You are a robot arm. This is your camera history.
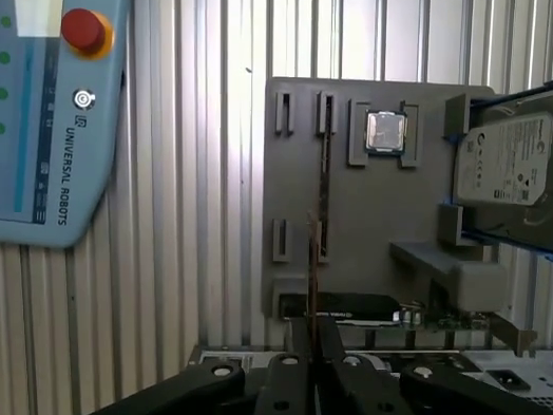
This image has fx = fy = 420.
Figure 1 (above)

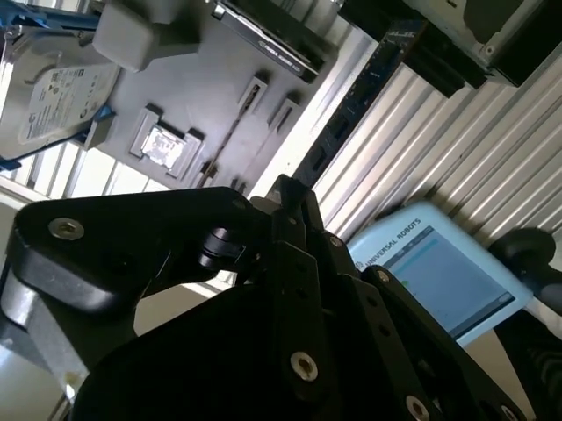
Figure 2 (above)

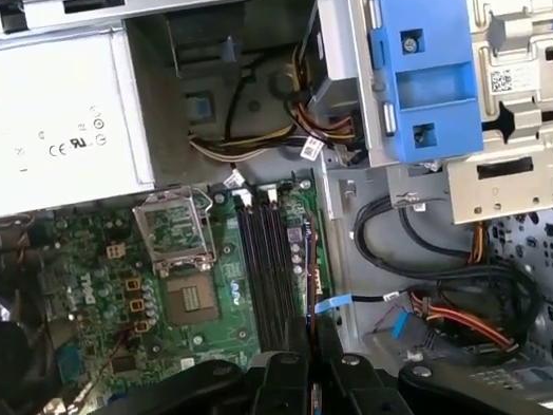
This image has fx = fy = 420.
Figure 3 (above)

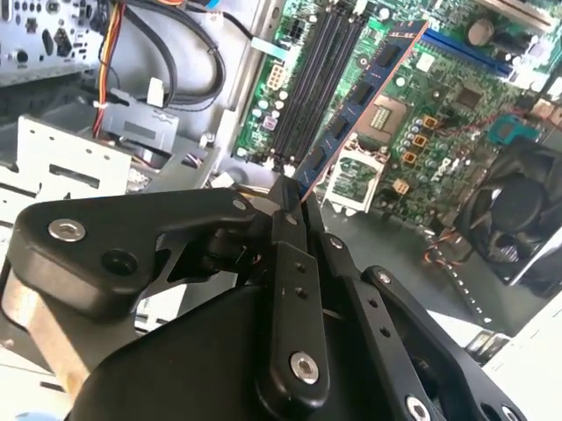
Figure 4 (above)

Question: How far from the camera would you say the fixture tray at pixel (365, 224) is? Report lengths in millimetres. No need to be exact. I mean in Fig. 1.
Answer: 378 millimeters

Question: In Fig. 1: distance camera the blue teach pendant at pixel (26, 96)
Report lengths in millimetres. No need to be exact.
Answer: 336 millimeters

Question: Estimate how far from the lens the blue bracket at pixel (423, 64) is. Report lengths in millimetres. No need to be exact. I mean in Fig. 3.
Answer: 192 millimeters

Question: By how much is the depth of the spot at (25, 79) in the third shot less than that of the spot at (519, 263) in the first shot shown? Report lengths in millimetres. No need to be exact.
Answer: 197 millimeters

